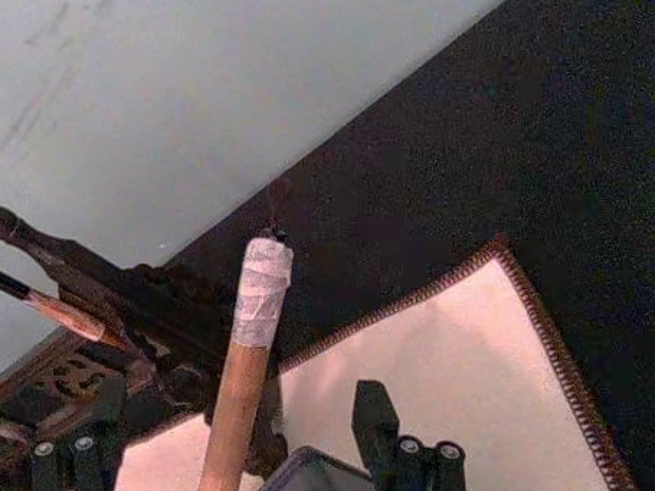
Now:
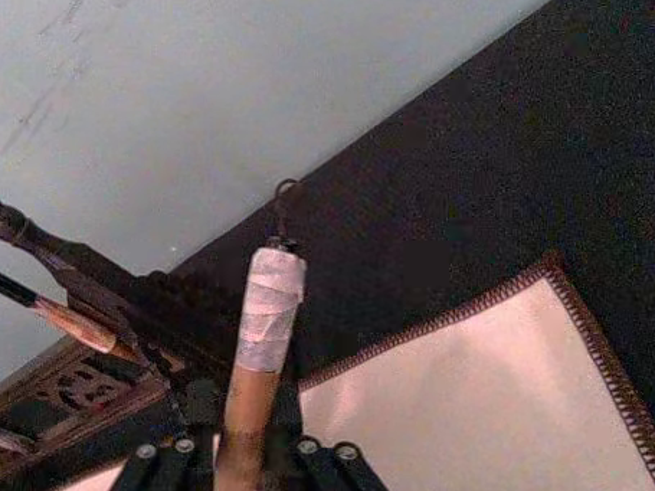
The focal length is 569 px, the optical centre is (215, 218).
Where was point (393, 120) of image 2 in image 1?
[365, 115]
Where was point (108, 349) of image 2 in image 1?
[98, 337]
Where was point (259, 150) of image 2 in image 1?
[240, 148]
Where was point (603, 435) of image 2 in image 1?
[544, 397]
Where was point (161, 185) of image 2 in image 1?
[149, 183]
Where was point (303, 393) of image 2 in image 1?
[282, 375]
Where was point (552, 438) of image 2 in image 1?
[500, 403]
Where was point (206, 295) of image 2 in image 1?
[190, 285]
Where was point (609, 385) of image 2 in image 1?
[549, 352]
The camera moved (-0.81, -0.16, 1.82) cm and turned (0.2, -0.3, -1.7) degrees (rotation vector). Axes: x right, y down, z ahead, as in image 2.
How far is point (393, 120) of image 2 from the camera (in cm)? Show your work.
Same point in image 1: (365, 115)
Lens distortion: small
Without the rotation = (365, 115) rotated by (-0.2, 0.3, 1.7) degrees = (371, 121)
Disparity in x = 371 − 393 = -22 px
Pixels from centre = 371 − 215 = 156 px
Depth = (focal length × move right − pixels from centre × move ahead) ÷ disparity = (569 × (-0.81) − 156 × 1.82) ÷ (-22) = (-460.89 − 283.92) ÷ (-22) = -744.81 ÷ (-22) = 33.9 cm
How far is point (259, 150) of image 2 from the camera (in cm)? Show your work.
Same point in image 1: (240, 148)
Lens distortion: small
Without the rotation = (240, 148) rotated by (-0.2, 0.3, 1.7) degrees = (245, 151)
Disparity in x = 245 − 259 = -14 px
Pixels from centre = 245 − 215 = 30 px
Depth = (focal length × move right − pixels from centre × move ahead) ÷ disparity = (569 × (-0.81) − 30 × 1.82) ÷ (-14) = (-460.89 − 54.6) ÷ (-14) = -515.49 ÷ (-14) = 36.8 cm
